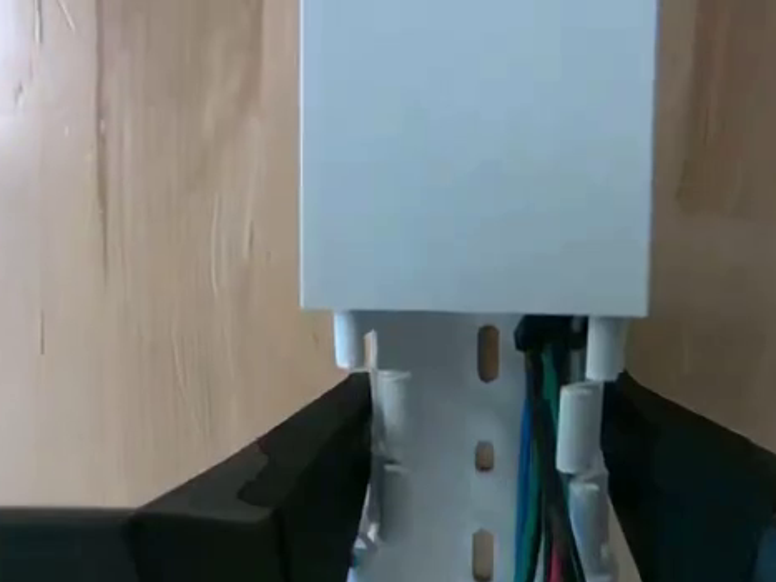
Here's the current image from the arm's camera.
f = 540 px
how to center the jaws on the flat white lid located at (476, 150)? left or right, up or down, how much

Left by 0.2 in, up by 2.0 in

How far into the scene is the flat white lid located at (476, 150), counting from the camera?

2.9 in

